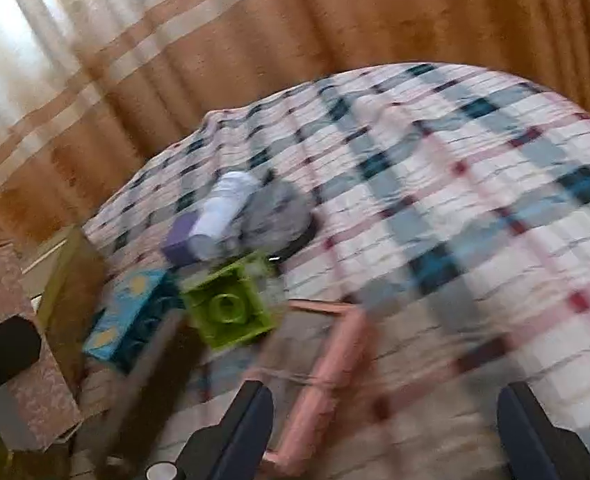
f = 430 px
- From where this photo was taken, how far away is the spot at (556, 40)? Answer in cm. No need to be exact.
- That's 58 cm.
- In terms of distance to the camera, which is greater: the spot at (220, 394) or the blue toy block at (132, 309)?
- The blue toy block at (132, 309).
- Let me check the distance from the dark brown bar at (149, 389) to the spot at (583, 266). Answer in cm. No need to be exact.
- roughly 20 cm
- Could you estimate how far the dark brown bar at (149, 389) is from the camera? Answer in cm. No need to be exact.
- It's 19 cm away.
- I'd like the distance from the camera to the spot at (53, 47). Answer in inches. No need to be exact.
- Estimated at 22 in.
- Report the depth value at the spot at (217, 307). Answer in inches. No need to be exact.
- 7 in.
